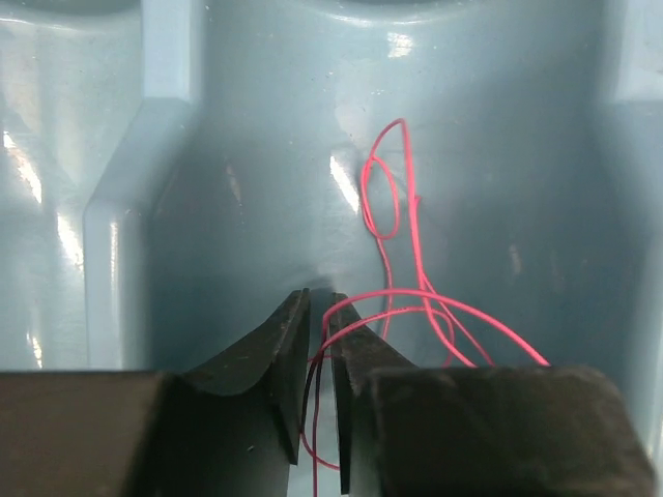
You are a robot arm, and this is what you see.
Looking at this photo, would you say the spot at pixel (75, 266) is nearer to the camera than the spot at pixel (294, 456)? Yes or no?
Answer: no
Which one's further back, the spot at pixel (167, 221) or the spot at pixel (385, 88)?
Answer: spot at pixel (385, 88)
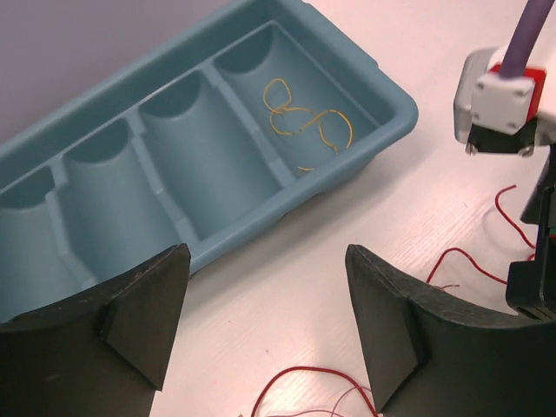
Looking at this photo, would you say the spot at pixel (541, 247) is nearer to the camera than the spot at pixel (160, 210)? Yes or no?
Answer: yes
Which one's further back, the spot at pixel (73, 47) or the spot at pixel (264, 151)?
Answer: spot at pixel (73, 47)
